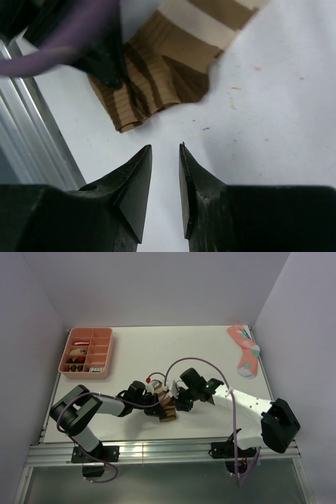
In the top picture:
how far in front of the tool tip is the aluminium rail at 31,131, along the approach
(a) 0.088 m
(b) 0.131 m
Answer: a
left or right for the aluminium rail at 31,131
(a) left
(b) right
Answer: a
